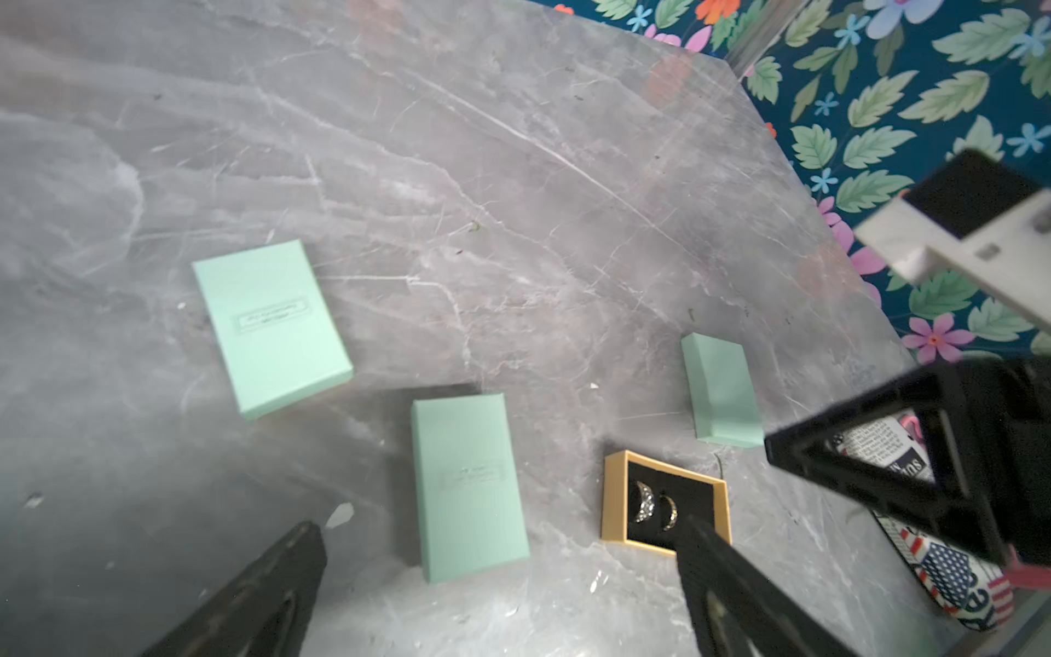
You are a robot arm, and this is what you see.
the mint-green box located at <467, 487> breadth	5 cm.
